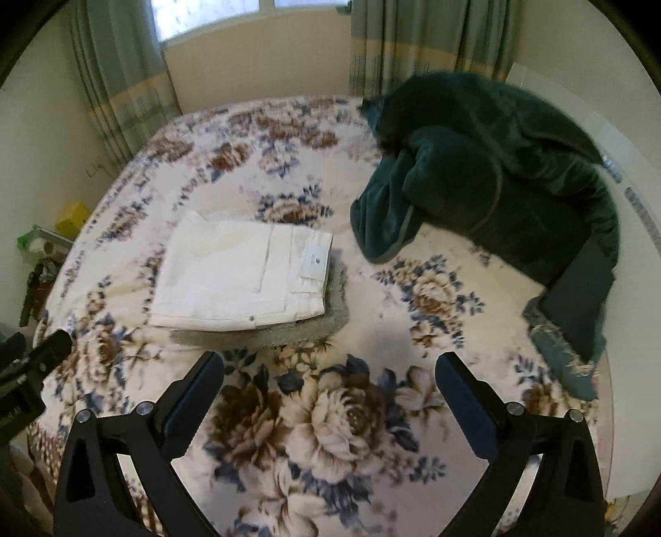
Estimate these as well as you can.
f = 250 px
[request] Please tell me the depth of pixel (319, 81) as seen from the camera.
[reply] 39.1 inches.
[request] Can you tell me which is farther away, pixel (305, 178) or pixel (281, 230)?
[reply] Pixel (305, 178).
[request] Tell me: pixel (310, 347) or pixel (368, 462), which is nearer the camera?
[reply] Pixel (368, 462).
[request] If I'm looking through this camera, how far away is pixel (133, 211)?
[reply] 19.8 inches.
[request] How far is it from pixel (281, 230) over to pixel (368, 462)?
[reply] 13.3 inches.
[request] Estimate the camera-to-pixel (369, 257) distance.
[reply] 16.9 inches.
